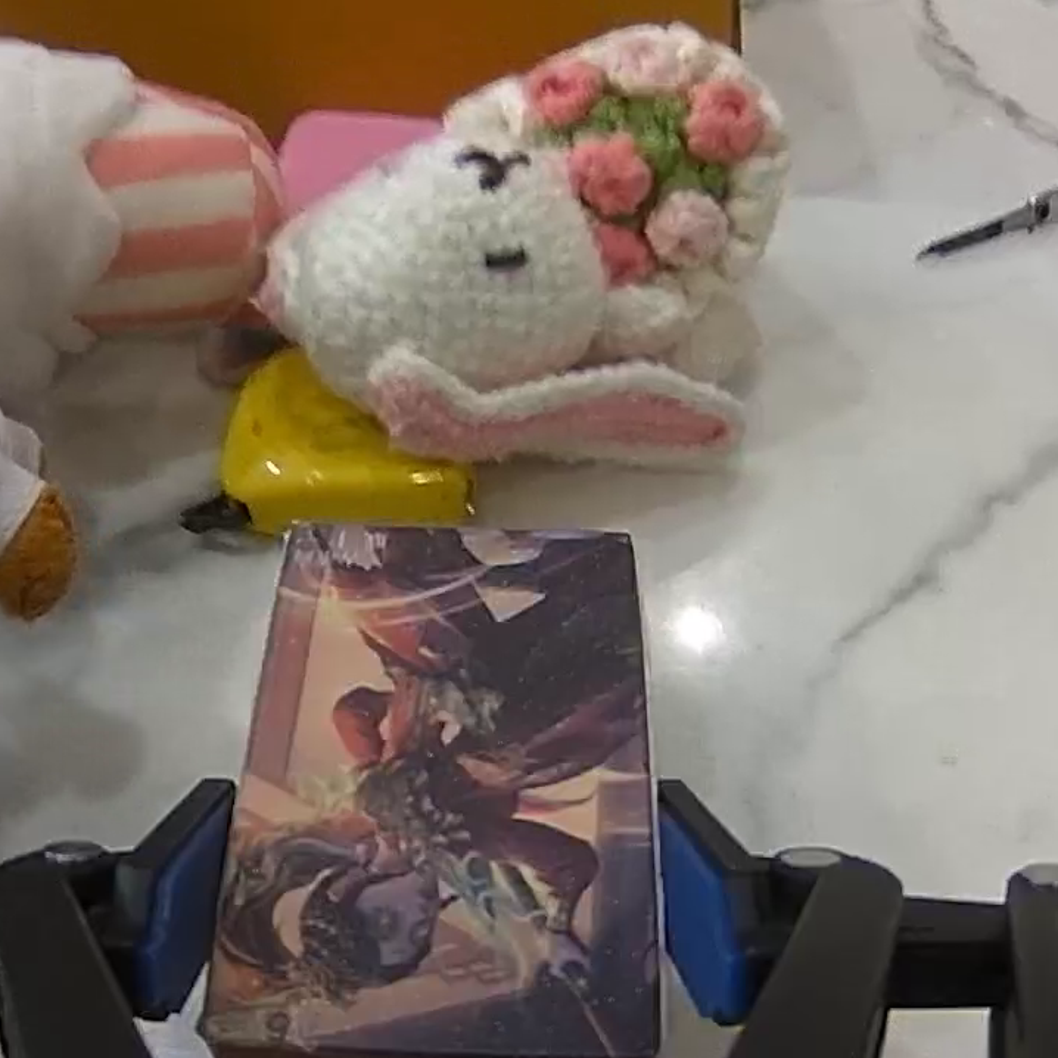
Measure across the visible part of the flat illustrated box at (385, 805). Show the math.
True size ≈ 4.7 cm
Edges: (236, 804), (651, 809)
Apparent size = sqrt((651 - 236)^2 + (809 - 804)^2) = 415 px
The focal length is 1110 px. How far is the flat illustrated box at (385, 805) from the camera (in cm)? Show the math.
Distance = focal length * true size / apparent size = 1110 * 4.7 / 415 = 12.6 cm
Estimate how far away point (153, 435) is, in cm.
25.5
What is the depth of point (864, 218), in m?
0.302
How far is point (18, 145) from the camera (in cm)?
20.2
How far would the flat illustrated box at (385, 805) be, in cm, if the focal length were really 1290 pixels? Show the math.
Distance = focal length * true size / apparent size = 1290 * 4.7 / 415 = 14.6 cm
